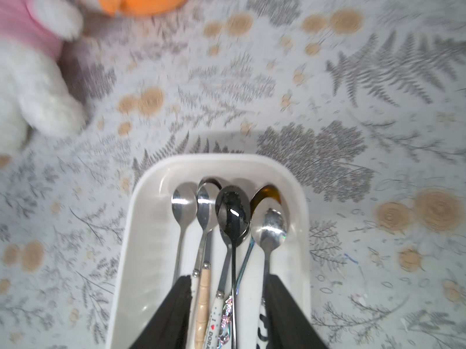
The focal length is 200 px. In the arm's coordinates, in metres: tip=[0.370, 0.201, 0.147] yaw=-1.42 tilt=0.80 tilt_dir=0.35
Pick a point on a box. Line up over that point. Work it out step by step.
Box: pixel (147, 241)
Where the gripper would land: (252, 262)
Error right in the picture ≈ -0.103 m
Error up in the picture ≈ 0.019 m
Picture right, in the arm's axes = (cos(yaw), sin(yaw)) = (cos(-1.42), sin(-1.42)) = (0.150, -0.989)
Picture up, in the arm's axes = (-sin(yaw), cos(yaw)) = (0.989, 0.150)
Move = error right × picture right + error up × picture up = -0.103 × (0.150, -0.989) + 0.019 × (0.989, 0.150) = (0.003, 0.105) m
Target = tip + move = (0.370, 0.201) + (0.003, 0.105) = (0.373, 0.306) m
Distance to move = √(0.003² + 0.105²) = 0.105 m
Already lined up (within 0.02 m)? 0.105 ≥ 0.02, so no
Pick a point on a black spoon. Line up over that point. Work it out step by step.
Black spoon: pixel (234, 211)
Where the gripper would land: (252, 262)
Error right in the picture ≈ -0.015 m
Error up in the picture ≈ 0.047 m
Picture right, in the arm's axes = (cos(yaw), sin(yaw)) = (cos(-1.42), sin(-1.42)) = (0.150, -0.989)
Picture up, in the arm's axes = (-sin(yaw), cos(yaw)) = (0.989, 0.150)
Move = error right × picture right + error up × picture up = -0.015 × (0.150, -0.989) + 0.047 × (0.989, 0.150) = (0.044, 0.022) m
Target = tip + move = (0.370, 0.201) + (0.044, 0.022) = (0.414, 0.223) m
Distance to move = √(0.044² + 0.022²) = 0.049 m
Already lined up (within 0.02 m)? 0.049 ≥ 0.02, so no
